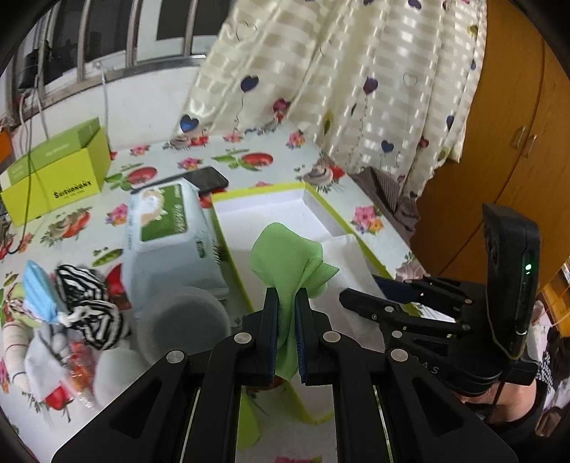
Operator: Need to know the nearer one: the green cloth @ (289,254) or the worktop @ (271,157).
Robot: The green cloth.
Operator: What distance is the spot at (180,160) from the camera at, in inches? A rough figure will do. Spell it out.
Robot: Sixteen inches.
Operator: how about the spot at (259,335), is it farther than 7 inches from the camera
Write 1 for yes and 0 for no.
Robot: 0
Operator: I'd like the distance from the camera to the spot at (226,67). I need it in inches. A rough figure will do. Spell it out.
Robot: Fourteen inches.
Operator: which one is more distant the spot at (396,173) or the spot at (178,296)
Robot: The spot at (396,173).
Operator: How far into the scene is the spot at (298,147), counting from the camera, in inches? A rough figure will do. Spell it out.
Robot: Eighteen inches.
